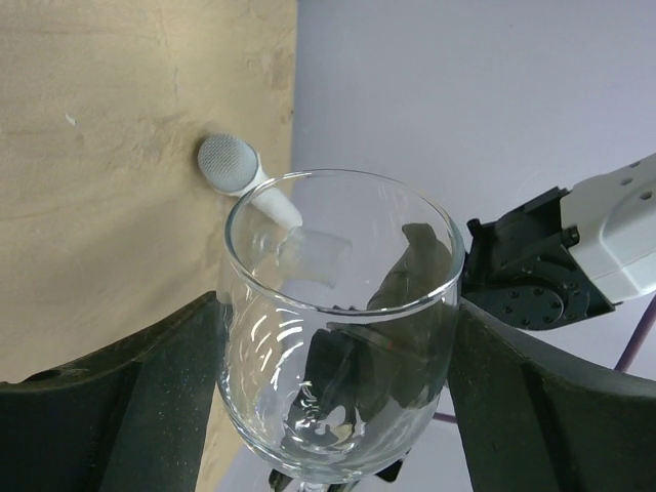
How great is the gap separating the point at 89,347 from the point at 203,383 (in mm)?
215

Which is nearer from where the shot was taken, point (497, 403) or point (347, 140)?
point (497, 403)

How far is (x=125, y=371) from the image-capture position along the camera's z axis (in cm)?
7.9

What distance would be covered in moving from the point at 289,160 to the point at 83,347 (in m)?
0.322

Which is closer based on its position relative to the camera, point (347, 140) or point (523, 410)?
point (523, 410)

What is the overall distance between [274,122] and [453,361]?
0.384 metres

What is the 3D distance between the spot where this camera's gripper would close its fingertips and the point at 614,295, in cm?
17.5

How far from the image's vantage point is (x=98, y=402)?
0.070 meters

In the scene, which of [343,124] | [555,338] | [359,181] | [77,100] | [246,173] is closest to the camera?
[359,181]

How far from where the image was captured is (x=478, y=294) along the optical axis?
0.830 feet

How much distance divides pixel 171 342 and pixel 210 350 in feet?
0.095

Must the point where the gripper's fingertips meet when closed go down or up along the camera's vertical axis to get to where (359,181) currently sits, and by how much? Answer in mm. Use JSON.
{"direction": "up", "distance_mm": 45}

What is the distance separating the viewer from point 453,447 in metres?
0.722

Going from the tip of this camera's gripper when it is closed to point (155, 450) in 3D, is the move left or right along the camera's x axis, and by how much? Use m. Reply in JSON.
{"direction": "left", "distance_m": 0.039}

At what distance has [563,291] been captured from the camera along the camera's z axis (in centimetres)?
23.4

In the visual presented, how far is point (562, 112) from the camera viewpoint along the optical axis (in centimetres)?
43.6

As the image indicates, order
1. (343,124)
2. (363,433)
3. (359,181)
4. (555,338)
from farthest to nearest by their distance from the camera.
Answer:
1. (555,338)
2. (343,124)
3. (359,181)
4. (363,433)

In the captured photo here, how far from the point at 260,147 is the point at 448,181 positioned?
0.243 metres

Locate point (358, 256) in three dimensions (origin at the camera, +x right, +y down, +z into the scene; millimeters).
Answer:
(9, 2, 167)

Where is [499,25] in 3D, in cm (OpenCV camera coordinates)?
(17.1, -23.8, 41.8)

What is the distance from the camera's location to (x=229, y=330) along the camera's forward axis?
0.122 meters

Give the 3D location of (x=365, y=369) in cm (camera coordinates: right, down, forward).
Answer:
(0.8, 3.3, 11.3)

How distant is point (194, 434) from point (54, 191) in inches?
7.40

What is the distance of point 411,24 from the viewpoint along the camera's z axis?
447 mm

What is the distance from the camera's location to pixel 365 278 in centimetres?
16.9

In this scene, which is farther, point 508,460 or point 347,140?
point 347,140

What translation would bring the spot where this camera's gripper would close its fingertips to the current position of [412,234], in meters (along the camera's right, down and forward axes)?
(0.031, -0.025, 0.007)
